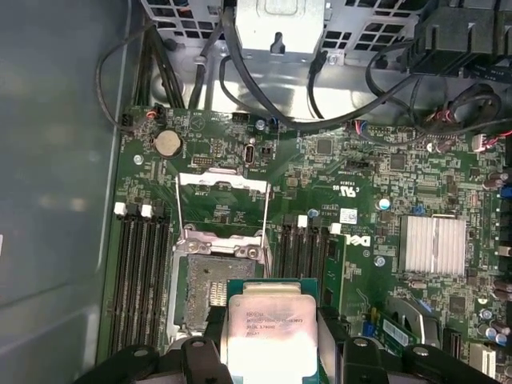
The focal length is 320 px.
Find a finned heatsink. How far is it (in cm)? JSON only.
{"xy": [436, 244], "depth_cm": 23.3}
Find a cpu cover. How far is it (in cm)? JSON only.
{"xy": [250, 185], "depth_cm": 24.9}
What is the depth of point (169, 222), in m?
0.248
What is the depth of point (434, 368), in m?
0.096
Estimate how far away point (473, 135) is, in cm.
24.9
